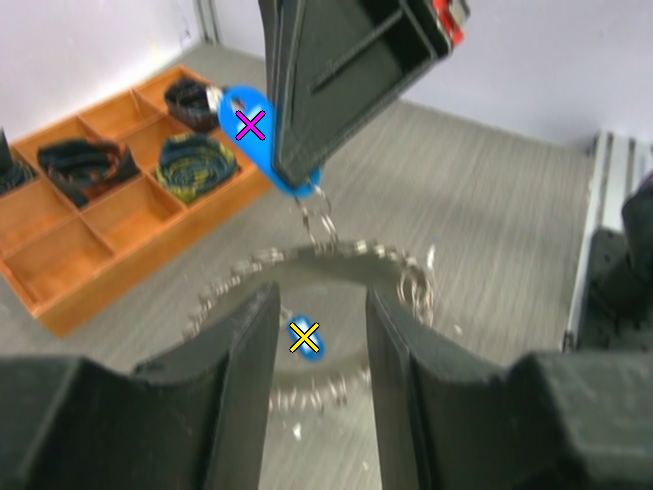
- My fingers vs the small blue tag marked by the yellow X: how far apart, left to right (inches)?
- 0.8 inches to the left
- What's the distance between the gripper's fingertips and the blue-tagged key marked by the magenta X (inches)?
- Around 2.6 inches
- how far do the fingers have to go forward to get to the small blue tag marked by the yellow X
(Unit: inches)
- Around 3.8 inches
